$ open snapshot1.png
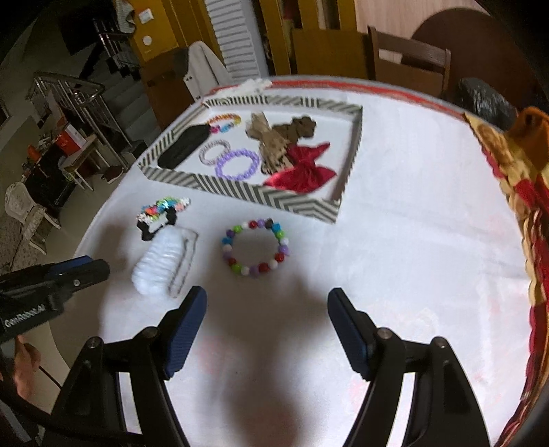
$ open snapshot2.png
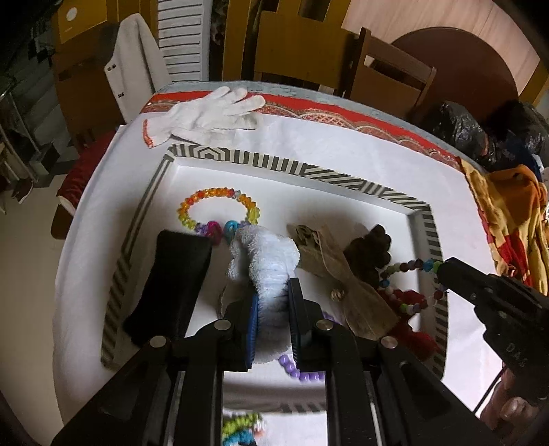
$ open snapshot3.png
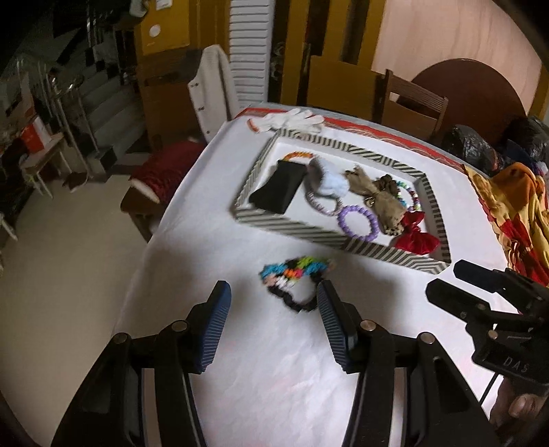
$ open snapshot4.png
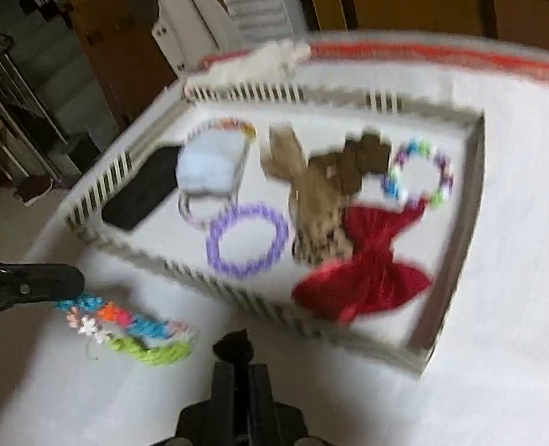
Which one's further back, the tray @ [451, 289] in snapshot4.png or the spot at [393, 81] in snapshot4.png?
spot at [393, 81] in snapshot4.png

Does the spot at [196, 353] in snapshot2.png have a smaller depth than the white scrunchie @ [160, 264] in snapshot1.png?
yes

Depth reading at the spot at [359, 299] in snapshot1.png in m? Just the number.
0.17

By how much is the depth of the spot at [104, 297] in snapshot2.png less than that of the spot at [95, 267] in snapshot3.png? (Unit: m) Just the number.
0.81

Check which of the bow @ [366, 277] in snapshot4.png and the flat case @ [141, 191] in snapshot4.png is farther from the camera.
flat case

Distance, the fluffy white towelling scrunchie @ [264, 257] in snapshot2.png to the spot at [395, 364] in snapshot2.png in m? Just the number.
0.08

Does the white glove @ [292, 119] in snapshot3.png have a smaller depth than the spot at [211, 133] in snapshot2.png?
no

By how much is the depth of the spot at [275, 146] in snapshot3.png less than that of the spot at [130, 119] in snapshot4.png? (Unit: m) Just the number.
0.77

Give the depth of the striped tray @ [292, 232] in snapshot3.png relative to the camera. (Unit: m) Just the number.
0.27

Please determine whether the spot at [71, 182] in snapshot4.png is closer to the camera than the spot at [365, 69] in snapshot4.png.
no

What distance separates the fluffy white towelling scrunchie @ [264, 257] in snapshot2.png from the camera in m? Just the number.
0.11

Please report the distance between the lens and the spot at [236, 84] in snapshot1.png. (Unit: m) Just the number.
0.52

